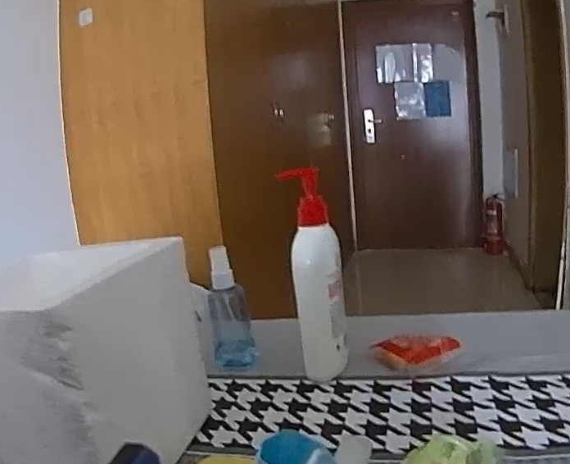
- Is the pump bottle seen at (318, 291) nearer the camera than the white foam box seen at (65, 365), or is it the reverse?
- The white foam box.
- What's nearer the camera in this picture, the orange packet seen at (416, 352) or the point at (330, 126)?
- The orange packet seen at (416, 352).
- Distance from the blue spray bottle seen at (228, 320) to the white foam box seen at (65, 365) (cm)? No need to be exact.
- 26 centimetres.
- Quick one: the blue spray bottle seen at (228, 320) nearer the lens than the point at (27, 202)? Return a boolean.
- True
